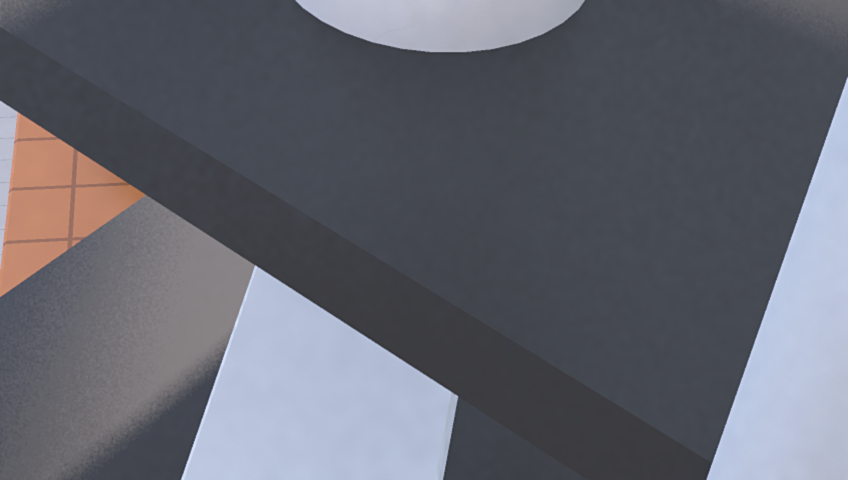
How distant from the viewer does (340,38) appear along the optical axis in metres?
0.225

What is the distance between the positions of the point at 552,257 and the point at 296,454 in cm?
16.1

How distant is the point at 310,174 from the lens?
0.661 ft

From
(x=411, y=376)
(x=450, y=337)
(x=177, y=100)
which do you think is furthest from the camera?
(x=411, y=376)

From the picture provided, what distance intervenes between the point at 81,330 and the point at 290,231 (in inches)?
8.55

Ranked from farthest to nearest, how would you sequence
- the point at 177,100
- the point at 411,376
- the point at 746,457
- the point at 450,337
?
1. the point at 411,376
2. the point at 177,100
3. the point at 450,337
4. the point at 746,457

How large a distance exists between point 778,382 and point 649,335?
4.0 cm

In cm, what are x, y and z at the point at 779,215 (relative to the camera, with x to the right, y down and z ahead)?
(5.2, -0.4, 20.1)

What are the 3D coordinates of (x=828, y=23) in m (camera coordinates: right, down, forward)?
(0.069, -0.037, 0.236)

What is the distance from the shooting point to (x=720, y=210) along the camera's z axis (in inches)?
7.92

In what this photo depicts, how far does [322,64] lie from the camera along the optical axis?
0.722 ft

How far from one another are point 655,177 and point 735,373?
1.49 inches

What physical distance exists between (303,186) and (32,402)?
0.210 m

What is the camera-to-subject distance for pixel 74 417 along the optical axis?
37.9cm

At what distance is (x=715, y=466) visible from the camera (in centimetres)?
16.2

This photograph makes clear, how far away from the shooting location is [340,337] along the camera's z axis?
0.364m

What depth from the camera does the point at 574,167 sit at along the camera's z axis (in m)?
0.206

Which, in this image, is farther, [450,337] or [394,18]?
[394,18]

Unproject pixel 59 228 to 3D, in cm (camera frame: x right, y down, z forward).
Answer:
(-18.3, -0.6, 69.3)

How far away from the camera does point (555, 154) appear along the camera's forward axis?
20.8 cm

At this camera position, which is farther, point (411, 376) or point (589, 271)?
point (411, 376)

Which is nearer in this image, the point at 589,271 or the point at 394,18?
the point at 589,271
